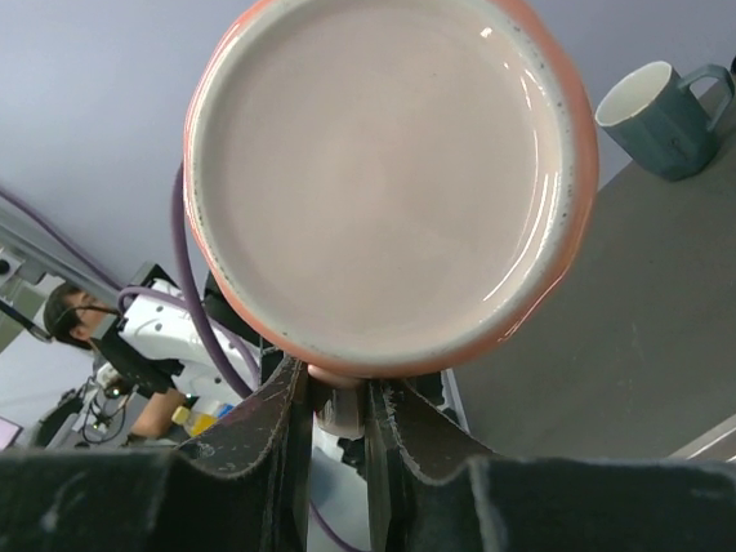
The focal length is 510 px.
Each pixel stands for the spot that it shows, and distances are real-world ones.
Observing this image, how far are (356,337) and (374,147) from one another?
3.5 cm

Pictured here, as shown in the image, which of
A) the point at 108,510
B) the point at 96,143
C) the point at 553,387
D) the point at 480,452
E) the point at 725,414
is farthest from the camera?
the point at 96,143

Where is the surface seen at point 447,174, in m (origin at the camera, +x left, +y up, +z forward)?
(-0.014, 0.018, 0.089)

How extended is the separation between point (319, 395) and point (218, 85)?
7.1 centimetres

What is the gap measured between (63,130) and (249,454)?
2.470 feet

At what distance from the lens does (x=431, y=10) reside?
85 millimetres

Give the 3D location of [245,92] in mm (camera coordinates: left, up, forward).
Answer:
(22, 32, 89)

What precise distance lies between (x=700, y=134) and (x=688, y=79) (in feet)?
0.20

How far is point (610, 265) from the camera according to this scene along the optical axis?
580 millimetres

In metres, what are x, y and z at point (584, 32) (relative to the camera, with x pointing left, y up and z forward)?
(-0.265, 0.298, 0.625)

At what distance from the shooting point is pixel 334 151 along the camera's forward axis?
0.09 metres

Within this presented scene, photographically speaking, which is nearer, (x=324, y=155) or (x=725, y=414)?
(x=324, y=155)

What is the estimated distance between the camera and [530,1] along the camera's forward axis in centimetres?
60.9

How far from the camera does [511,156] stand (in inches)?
3.48

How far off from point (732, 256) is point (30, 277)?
0.90 meters

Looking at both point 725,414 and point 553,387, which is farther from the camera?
point 553,387

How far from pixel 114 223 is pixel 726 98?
77.5 cm

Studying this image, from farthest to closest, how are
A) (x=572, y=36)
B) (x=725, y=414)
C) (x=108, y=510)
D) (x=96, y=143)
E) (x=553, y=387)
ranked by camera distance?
(x=96, y=143) → (x=572, y=36) → (x=553, y=387) → (x=725, y=414) → (x=108, y=510)

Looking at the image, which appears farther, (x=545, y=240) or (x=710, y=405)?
(x=710, y=405)

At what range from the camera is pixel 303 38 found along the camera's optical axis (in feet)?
0.28

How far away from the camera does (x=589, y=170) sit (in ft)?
0.29

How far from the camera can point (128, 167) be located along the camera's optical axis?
2.284ft

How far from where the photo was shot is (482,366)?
26.04 inches
